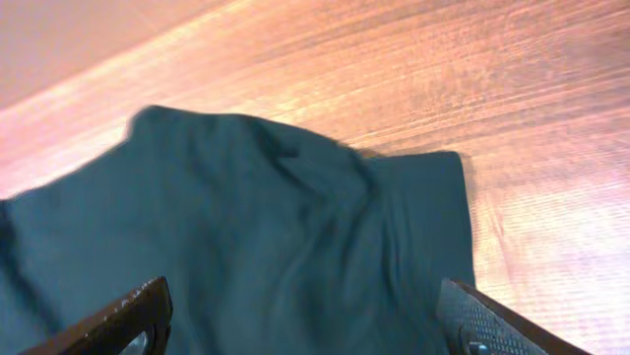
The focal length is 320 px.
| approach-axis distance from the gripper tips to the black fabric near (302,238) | 14.9 centimetres |
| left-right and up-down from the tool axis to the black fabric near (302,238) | 0.9 centimetres left, 8.6 centimetres down |
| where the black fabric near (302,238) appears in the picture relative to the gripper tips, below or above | above |
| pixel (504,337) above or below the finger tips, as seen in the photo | below |
